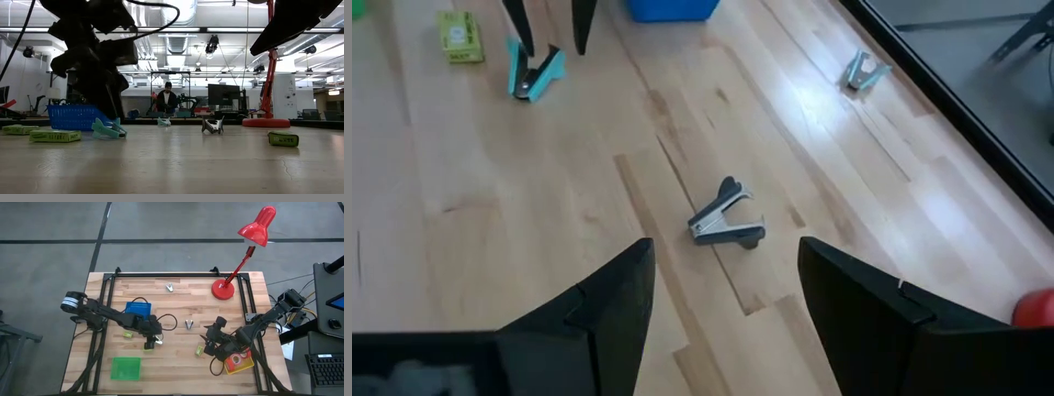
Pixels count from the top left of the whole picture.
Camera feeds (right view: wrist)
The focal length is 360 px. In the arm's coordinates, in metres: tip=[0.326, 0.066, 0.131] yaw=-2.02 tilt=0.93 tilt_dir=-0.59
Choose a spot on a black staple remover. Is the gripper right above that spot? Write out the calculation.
Black staple remover: pixel (712, 223)
Spot straight below the gripper: (677, 343)
Gap right in the image ≈ 0.021 m
Gap up in the image ≈ 0.082 m
Image right, in the arm's axes = (cos(yaw), sin(yaw)) = (cos(-2.02), sin(-2.02)) = (-0.434, -0.901)
Image up, in the arm's axes = (-sin(yaw), cos(yaw)) = (0.901, -0.434)
Move = gap right * image right + gap up * image up = 0.021 * (-0.434, -0.901) + 0.082 * (0.901, -0.434) = (0.065, -0.055) m
Target = tip + move = (0.326, 0.066) + (0.065, -0.055) = (0.391, 0.011) m
Length of the move = sqrt(0.065^2 + (-0.055)^2) = 0.085 m
Lined up (within 0.02 m)? 0.085 >= 0.02, so no
